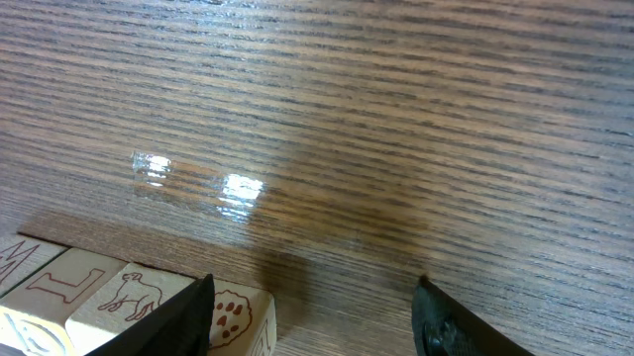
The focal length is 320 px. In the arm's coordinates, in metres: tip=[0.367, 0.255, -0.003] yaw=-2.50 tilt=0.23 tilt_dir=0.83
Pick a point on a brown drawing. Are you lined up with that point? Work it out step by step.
Brown drawing: pixel (140, 293)
Where the gripper would land: (320, 273)
Offset right in the picture ≈ -0.062 m
Offset up in the picture ≈ -0.013 m
Picture right, in the arm's axes = (cos(yaw), sin(yaw)) = (cos(-2.50), sin(-2.50)) = (-0.801, -0.598)
Picture up, in the arm's axes = (-sin(yaw), cos(yaw)) = (0.598, -0.801)
Move = offset right * picture right + offset up * picture up = -0.062 * (-0.801, -0.598) + (-0.013) * (0.598, -0.801) = (0.042, 0.047) m
Goal = tip + move = (0.367, 0.255) + (0.042, 0.047) = (0.409, 0.302) m
Distance to move = sqrt(0.042^2 + 0.047^2) = 0.063 m
Lined up (within 0.02 m)? 0.063 >= 0.02, so no
